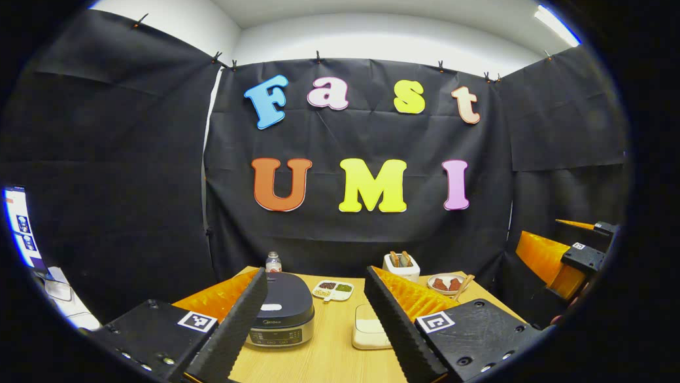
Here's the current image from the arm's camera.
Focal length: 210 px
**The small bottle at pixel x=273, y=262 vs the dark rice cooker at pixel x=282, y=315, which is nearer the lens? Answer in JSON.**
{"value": "dark rice cooker"}

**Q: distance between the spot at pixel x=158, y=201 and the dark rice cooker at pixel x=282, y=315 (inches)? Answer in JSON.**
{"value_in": 32.7}

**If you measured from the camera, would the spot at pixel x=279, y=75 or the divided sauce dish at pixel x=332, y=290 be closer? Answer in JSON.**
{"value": "divided sauce dish at pixel x=332, y=290"}

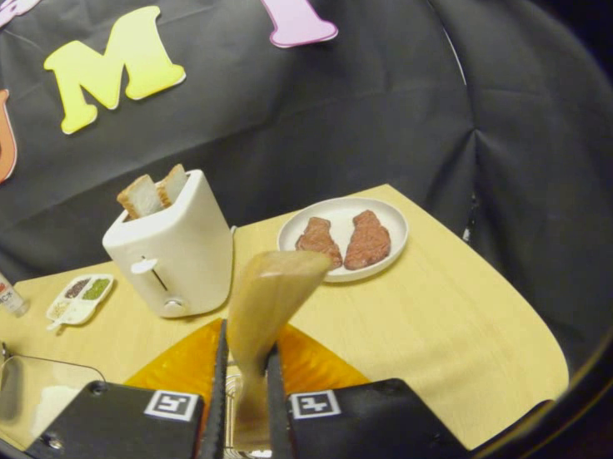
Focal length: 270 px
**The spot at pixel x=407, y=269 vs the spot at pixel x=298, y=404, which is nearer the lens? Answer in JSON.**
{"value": "spot at pixel x=298, y=404"}

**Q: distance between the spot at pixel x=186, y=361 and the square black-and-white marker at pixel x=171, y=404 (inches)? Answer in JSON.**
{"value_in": 1.5}

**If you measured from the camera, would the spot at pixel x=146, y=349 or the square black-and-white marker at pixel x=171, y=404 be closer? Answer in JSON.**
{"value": "square black-and-white marker at pixel x=171, y=404"}

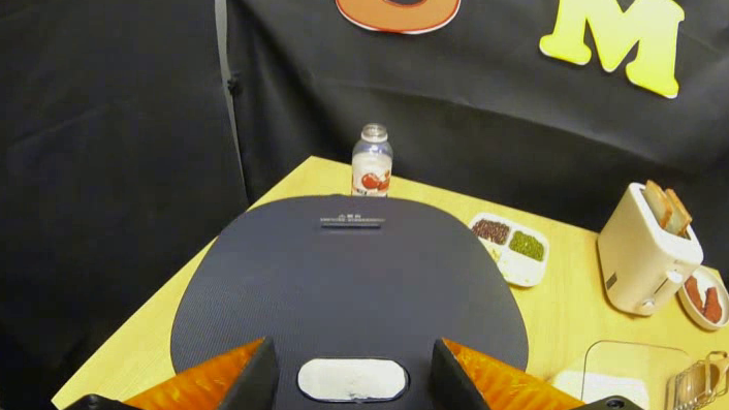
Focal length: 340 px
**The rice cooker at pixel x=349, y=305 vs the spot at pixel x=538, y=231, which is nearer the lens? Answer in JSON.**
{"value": "rice cooker at pixel x=349, y=305"}

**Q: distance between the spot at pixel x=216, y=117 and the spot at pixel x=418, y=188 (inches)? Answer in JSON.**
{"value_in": 22.1}

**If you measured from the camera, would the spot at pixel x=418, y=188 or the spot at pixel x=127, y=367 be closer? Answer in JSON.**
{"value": "spot at pixel x=127, y=367"}

